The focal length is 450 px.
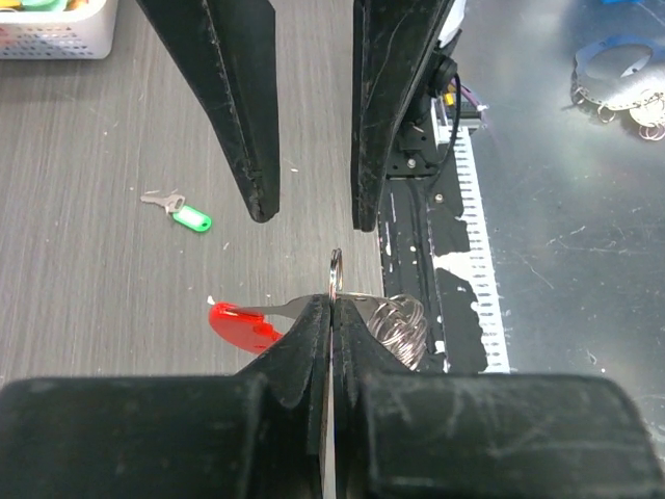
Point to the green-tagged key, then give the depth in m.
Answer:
(183, 213), 0.521 m

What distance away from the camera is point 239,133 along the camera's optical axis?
0.363ft

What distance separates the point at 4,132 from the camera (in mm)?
554

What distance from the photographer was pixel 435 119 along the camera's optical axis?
1.905ft

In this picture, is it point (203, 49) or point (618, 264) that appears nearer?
point (203, 49)

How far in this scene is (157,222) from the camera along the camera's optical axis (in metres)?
0.521

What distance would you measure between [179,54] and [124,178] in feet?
1.624

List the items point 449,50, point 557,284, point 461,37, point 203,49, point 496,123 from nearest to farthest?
point 203,49 < point 449,50 < point 557,284 < point 496,123 < point 461,37

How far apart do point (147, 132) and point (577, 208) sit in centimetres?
54.0

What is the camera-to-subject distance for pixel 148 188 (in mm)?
536

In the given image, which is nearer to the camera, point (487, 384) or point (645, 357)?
point (487, 384)

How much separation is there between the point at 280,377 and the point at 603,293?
0.534 m

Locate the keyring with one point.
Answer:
(336, 272)

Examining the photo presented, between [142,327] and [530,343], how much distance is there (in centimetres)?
42.0

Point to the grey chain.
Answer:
(400, 327)

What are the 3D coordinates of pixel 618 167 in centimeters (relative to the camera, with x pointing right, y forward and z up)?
(36.6, 56.7, 10.4)

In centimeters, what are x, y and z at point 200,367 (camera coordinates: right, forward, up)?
(-13.8, 46.8, -12.3)

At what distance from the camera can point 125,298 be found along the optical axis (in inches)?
19.28

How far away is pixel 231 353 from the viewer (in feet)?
1.556

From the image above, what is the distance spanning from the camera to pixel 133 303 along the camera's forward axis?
1.604 feet
